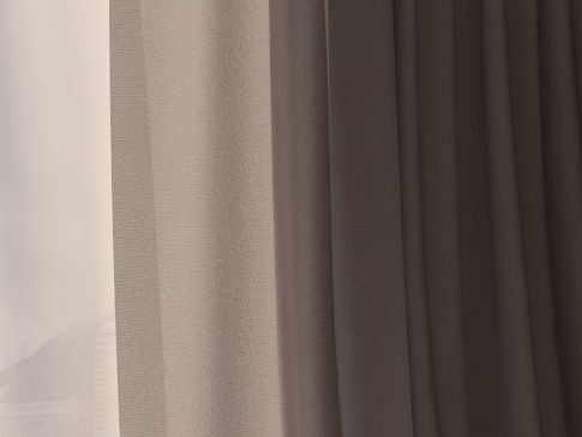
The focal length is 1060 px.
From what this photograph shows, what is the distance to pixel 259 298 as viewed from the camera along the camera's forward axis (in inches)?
62.5

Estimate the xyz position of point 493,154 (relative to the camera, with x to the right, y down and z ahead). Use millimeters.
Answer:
(360, -115, 1854)

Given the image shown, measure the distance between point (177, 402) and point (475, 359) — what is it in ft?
1.88

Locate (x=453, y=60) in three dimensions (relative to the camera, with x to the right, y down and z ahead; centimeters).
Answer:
(29, -28, 187)

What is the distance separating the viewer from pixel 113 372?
157 cm

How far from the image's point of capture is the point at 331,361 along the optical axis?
159cm

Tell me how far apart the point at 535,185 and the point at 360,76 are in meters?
0.41

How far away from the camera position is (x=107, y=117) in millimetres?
1614

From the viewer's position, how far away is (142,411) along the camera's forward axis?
156 cm

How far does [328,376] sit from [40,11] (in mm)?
659

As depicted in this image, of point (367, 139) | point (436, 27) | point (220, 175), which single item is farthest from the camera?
point (436, 27)

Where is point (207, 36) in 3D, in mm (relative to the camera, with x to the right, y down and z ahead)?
(-126, -280, 1674)

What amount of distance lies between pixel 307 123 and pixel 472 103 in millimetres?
446

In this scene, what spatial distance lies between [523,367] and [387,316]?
0.26 meters

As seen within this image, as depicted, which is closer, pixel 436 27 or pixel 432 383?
pixel 432 383

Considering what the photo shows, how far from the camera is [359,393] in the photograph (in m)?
1.69

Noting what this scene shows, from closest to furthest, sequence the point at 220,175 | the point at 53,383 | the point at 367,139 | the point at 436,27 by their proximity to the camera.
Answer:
the point at 53,383
the point at 220,175
the point at 367,139
the point at 436,27

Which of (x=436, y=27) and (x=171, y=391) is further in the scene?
(x=436, y=27)

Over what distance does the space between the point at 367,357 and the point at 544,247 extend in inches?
17.2

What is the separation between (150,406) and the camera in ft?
5.13

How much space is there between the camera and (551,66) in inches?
79.1

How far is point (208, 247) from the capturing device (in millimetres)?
1630

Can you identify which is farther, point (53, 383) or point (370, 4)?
point (370, 4)
